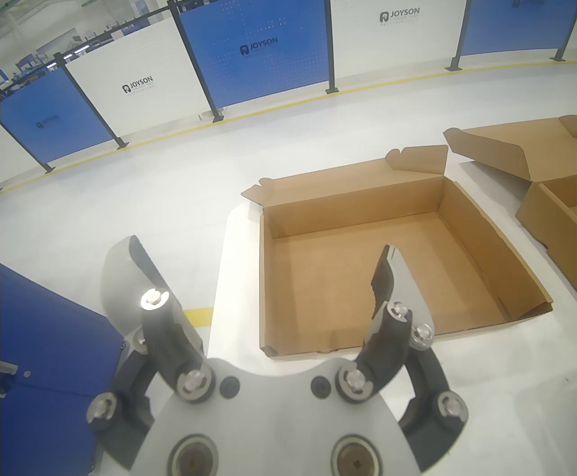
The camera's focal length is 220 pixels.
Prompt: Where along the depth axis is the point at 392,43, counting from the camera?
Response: Depth: 2263 millimeters.

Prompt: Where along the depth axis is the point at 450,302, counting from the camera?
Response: Depth: 280 millimeters.

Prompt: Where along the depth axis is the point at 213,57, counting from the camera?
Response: Depth: 2320 millimeters.

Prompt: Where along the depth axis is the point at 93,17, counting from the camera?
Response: Depth: 2030 millimeters.

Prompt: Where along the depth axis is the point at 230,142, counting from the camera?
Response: Depth: 2369 millimeters.

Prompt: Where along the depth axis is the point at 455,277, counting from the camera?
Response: Depth: 298 millimeters.

